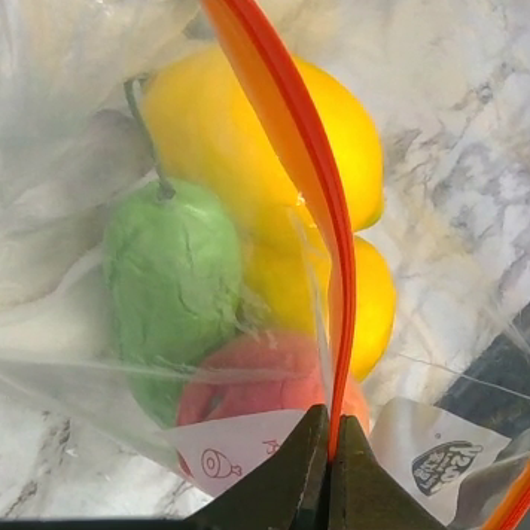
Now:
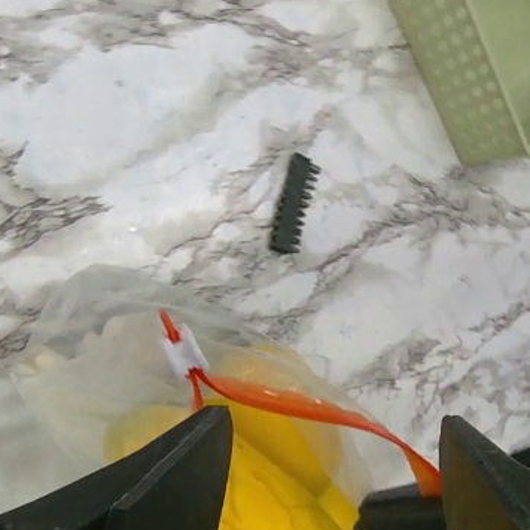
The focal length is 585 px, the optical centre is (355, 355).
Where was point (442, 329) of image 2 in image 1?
[421, 114]
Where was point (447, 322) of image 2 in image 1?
[425, 104]
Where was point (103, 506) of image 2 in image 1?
on the gripper
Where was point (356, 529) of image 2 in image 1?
moved
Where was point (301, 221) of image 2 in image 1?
out of view
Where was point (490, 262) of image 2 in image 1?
[463, 14]
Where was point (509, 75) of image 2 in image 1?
out of view
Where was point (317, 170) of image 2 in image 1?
out of view
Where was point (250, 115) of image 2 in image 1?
out of view
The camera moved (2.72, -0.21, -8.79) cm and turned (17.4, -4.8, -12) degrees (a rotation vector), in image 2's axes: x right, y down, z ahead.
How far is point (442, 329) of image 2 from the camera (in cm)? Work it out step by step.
In image 1: (421, 114)
Lens distortion: small
Corrected for the turn = (421, 114) rotated by (-17.4, 4.8, 12) degrees = (493, 323)
Parallax in x = 493 − 442 = 51 px
Pixels from centre = 493 − 355 = 138 px
Depth = (focal length × move right − pixels from centre × move ahead) ÷ parallax = (585 × 2.72 − 138 × (-8.79)) ÷ 51 = (1591.2 − (-1213.02)) ÷ 51 = 2804.22 ÷ 51 = 55.0 cm
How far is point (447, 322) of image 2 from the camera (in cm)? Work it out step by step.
In image 1: (425, 104)
Lens distortion: small
Corrected for the turn = (425, 104) rotated by (-17.4, 4.8, 12) degrees = (498, 315)
Parallax in x = 498 − 447 = 51 px
Pixels from centre = 498 − 355 = 143 px
Depth = (focal length × move right − pixels from centre × move ahead) ÷ parallax = (585 × 2.72 − 143 × (-8.79)) ÷ 51 = (1591.2 − (-1256.97)) ÷ 51 = 2848.17 ÷ 51 = 55.8 cm
